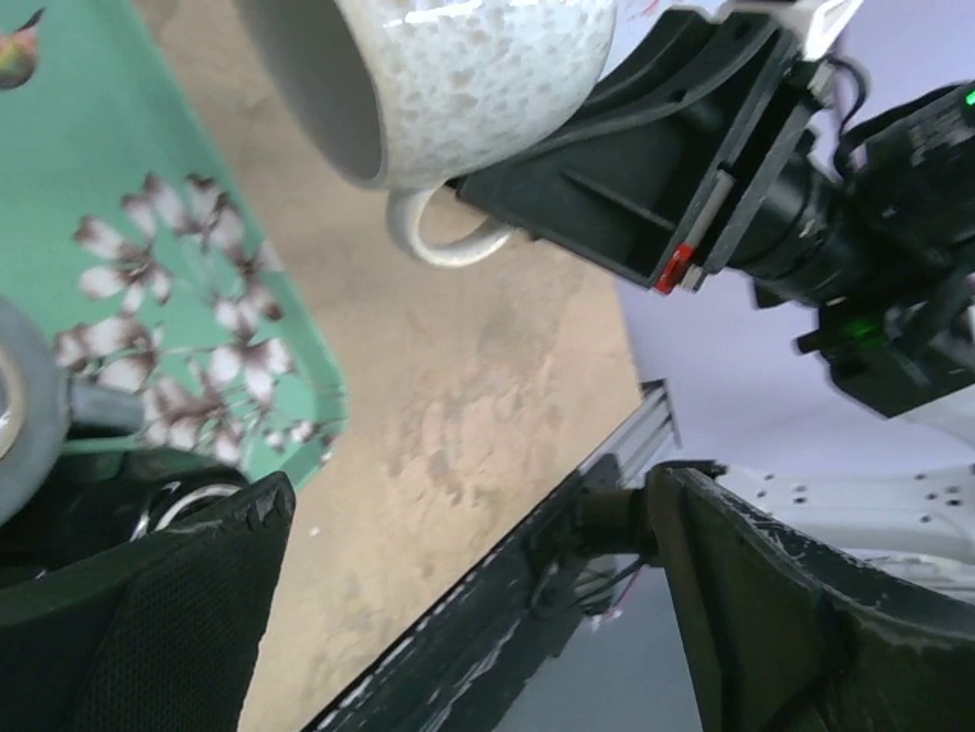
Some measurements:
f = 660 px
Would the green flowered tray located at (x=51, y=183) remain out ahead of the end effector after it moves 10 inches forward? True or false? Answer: false
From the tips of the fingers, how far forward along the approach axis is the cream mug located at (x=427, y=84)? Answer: 0.071 metres
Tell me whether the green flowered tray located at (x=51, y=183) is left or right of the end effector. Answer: left
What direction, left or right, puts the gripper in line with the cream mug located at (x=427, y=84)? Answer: left
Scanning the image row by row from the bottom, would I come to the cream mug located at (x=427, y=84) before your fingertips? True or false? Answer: false
